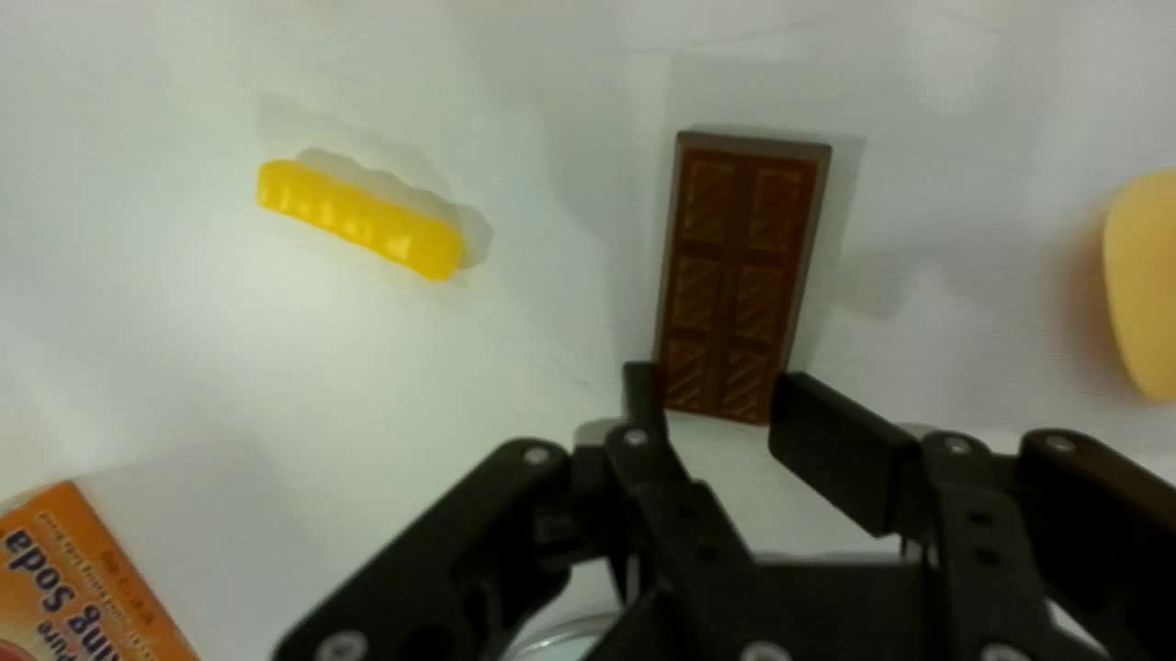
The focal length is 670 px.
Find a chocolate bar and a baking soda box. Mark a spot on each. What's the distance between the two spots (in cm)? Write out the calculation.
Chocolate bar: pixel (740, 267), depth ≈ 14.8 cm
Baking soda box: pixel (84, 588), depth ≈ 23.2 cm
Difference in the image plane ≈ 23.2 cm
Depth difference = 23.2 − 14.8 = 8.4 cm
Straight-line distance = √(difference in the image plane² + depth difference²) = √(23.2² + 8.4²) = 24.7 cm
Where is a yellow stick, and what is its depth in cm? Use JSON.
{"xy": [360, 218], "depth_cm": 16.9}
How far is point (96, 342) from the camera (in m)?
0.219
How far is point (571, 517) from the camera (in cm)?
11.7
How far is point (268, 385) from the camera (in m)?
0.210
